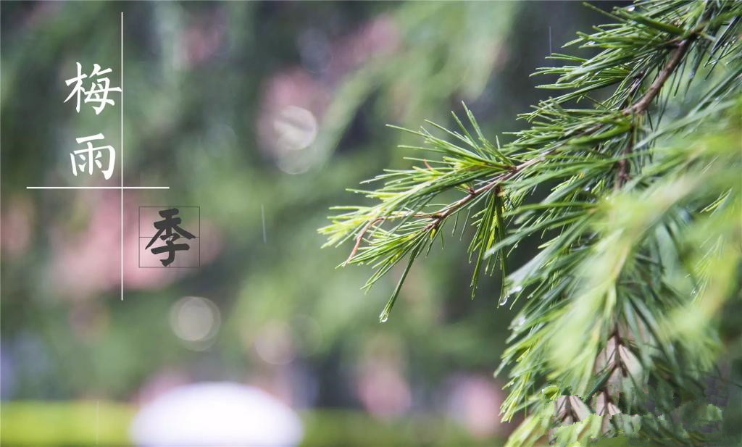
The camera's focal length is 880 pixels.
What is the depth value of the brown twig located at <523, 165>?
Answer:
Around 45.0 cm.
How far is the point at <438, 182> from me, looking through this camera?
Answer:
Around 45.6 cm.
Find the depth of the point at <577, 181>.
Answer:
Around 43.4 cm.
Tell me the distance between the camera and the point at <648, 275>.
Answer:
Around 41.9 cm.
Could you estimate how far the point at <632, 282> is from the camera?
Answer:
Around 41.7 cm.
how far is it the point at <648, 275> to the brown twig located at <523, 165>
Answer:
Around 8.3 cm.
